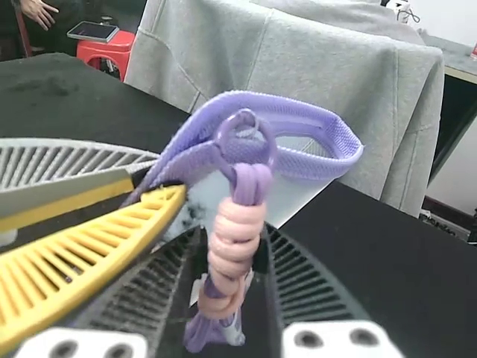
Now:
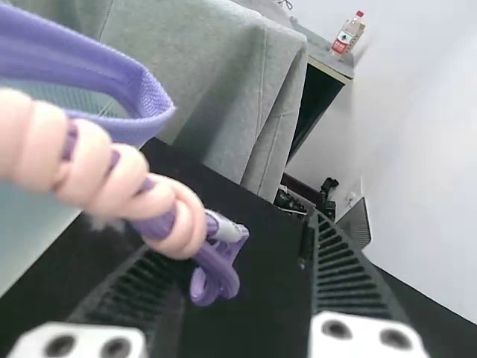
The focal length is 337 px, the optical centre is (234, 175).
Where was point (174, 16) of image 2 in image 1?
[308, 55]
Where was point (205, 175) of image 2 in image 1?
[345, 191]
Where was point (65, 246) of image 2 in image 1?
hidden
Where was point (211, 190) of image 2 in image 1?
[352, 204]
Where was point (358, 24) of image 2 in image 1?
out of view
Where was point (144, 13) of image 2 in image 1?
[283, 58]
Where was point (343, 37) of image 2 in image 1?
out of view
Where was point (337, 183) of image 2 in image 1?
out of view
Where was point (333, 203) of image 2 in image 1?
out of view
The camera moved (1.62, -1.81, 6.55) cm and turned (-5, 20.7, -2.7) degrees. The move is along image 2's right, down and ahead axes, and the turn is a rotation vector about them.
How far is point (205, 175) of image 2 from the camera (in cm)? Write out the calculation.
Same point in image 1: (345, 191)
Lens distortion: small
With the camera's turn undone = (345, 191) rotated by (5, -20.7, 2.7) degrees = (219, 163)
Disparity in x = 219 - 205 = 14 px
Pixels from centre = 219 - 234 = -15 px
Depth = (focal length * move right - pixels from centre * move ahead) / disparity = (337 * 1.62 - (-15) * 6.55) / 14 = (545.94 - (-98.25)) / 14 = 644.19 / 14 = 46.0 cm
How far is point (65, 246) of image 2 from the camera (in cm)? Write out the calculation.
Same point in image 1: hidden, so can't triangulate
Estimated depth ≈ 29.5 cm
